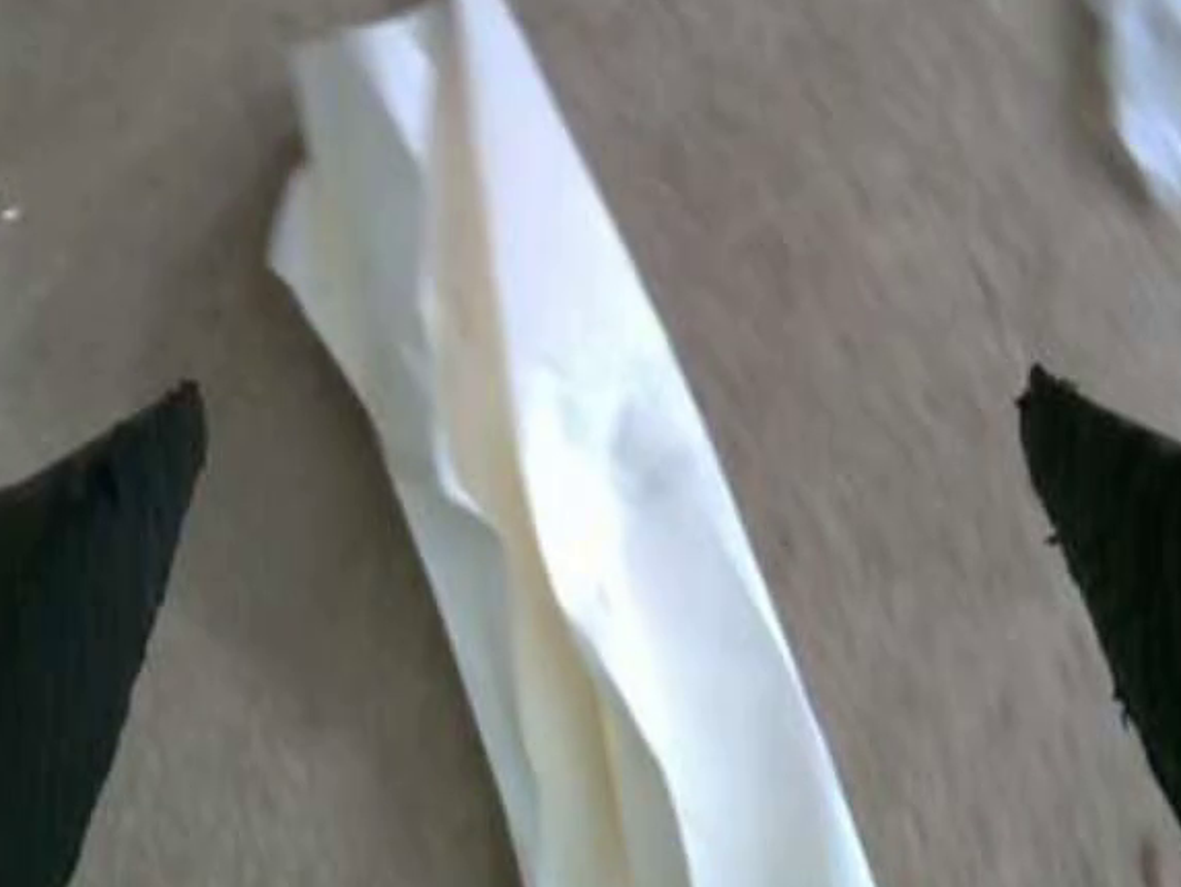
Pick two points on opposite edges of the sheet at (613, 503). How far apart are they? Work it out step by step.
True size: about 8.3 cm
Edge pixels: (426, 580), (719, 461)
Apparent size = sqrt((719 - 426)^2 + (580 - 461)^2) = 316 px
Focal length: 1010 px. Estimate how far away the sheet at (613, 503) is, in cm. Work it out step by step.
Distance = focal length * true size / apparent size = 1010 * 8.3 / 316 = 26.5 cm
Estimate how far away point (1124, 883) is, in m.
0.33
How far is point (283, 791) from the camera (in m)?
0.25
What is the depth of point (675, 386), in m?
0.28
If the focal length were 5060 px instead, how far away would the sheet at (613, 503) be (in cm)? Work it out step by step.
Distance = focal length * true size / apparent size = 5060 * 8.3 / 316 = 132.9 cm
